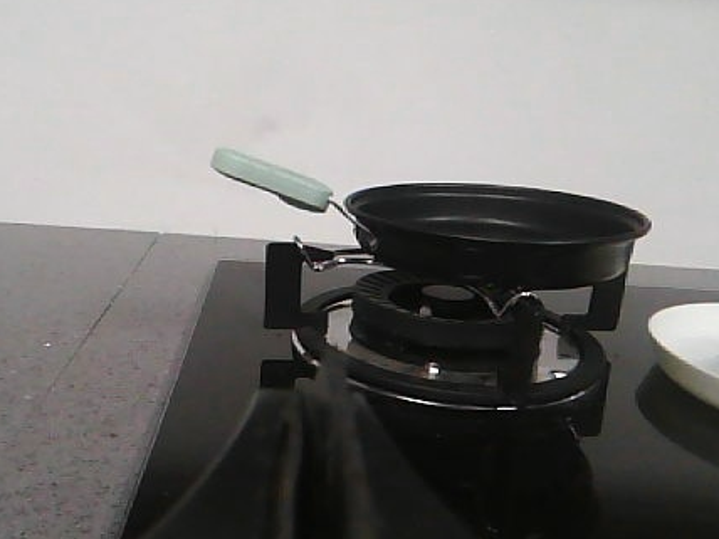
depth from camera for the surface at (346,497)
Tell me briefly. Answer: The distance from the camera to the surface at (346,497) is 9.0 cm.
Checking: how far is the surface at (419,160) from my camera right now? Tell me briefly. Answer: The surface at (419,160) lies at roughly 73.4 cm from the camera.
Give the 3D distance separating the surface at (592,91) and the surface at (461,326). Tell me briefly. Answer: Straight-line distance, the surface at (592,91) to the surface at (461,326): 38.1 cm.
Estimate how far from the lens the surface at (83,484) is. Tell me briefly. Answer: The depth of the surface at (83,484) is 32.1 cm.
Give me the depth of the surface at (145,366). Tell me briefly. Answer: Along the camera's viewing axis, the surface at (145,366) is 43.7 cm out.
